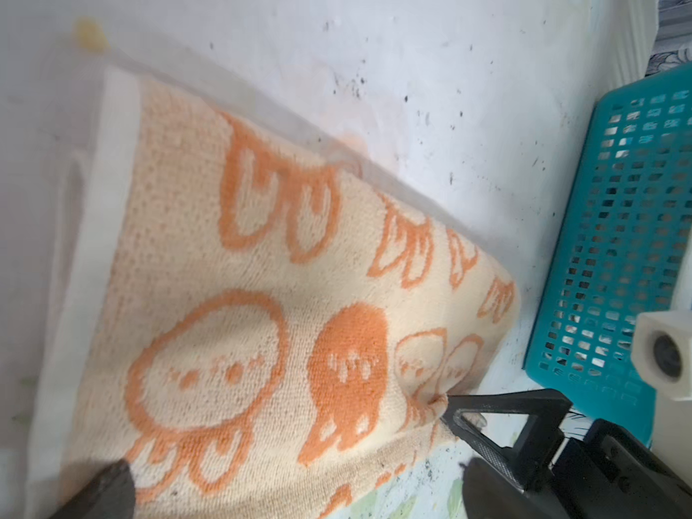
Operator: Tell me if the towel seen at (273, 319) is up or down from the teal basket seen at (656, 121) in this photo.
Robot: Down
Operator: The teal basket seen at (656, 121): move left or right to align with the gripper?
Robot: Left
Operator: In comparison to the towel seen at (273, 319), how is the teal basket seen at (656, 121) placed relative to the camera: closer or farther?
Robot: Farther
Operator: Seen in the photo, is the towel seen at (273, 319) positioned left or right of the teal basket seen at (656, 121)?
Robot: Left
